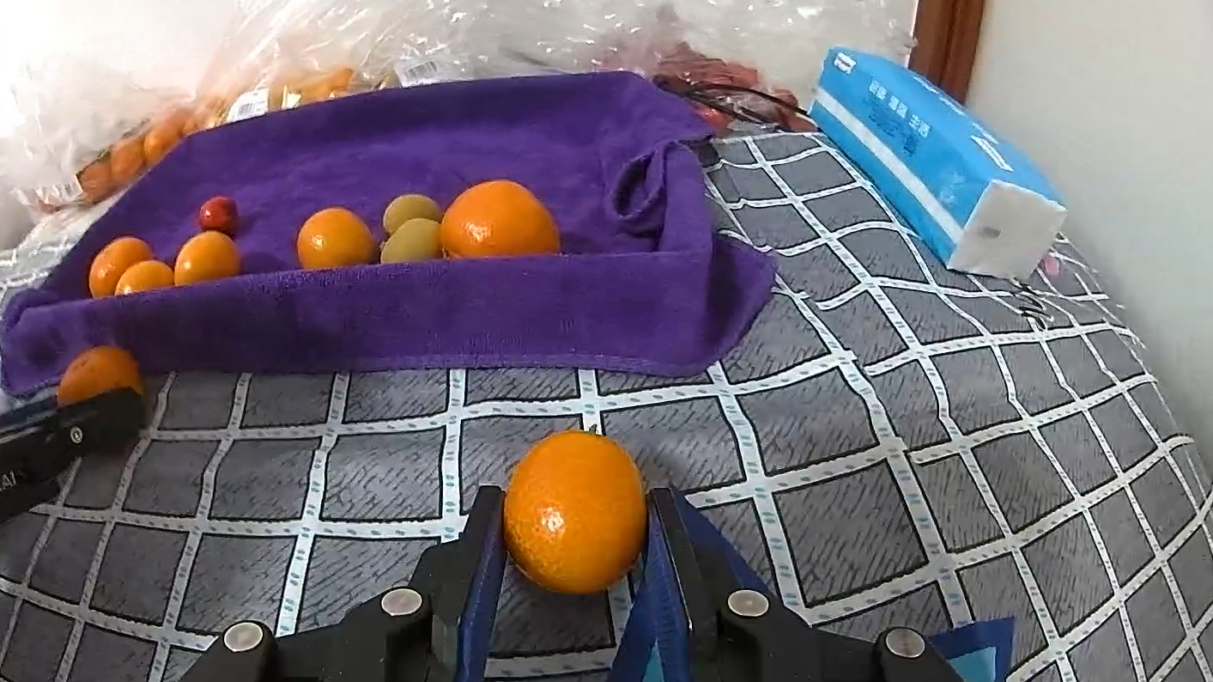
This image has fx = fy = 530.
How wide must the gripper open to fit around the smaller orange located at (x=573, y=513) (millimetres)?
The smaller orange located at (x=573, y=513): about 30 millimetres.

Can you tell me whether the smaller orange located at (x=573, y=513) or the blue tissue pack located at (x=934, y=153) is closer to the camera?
The smaller orange, it seems.

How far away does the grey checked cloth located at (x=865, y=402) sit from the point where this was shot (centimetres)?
About 14.7 centimetres.

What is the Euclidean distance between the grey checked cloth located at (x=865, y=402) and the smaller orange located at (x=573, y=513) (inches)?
About 4.0 inches, straight-line.

